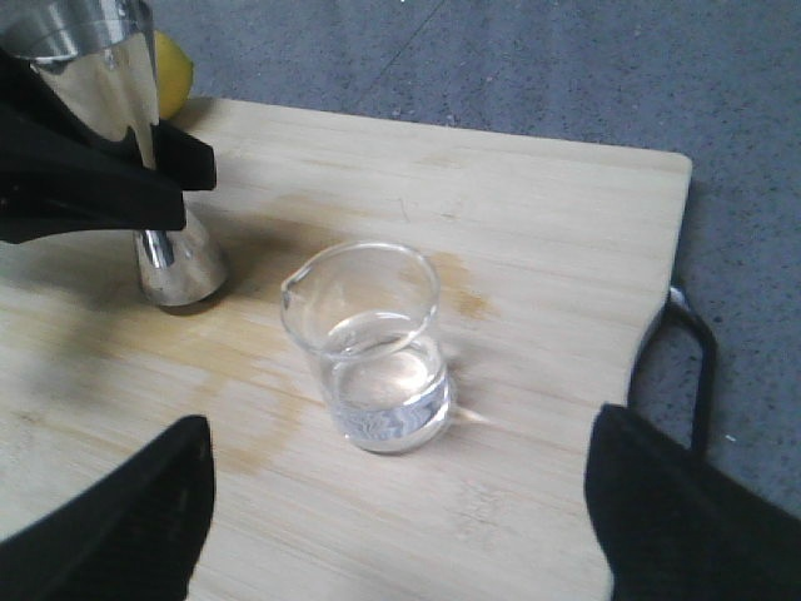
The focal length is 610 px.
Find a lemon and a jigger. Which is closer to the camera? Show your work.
Lemon: at (173, 65), depth ≈ 37.1 cm
Jigger: at (88, 49), depth ≈ 20.2 cm
Compare the depths: 20.2 < 37.1
Answer: jigger
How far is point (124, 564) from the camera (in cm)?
7.9
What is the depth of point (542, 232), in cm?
27.9
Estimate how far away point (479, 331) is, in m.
0.245
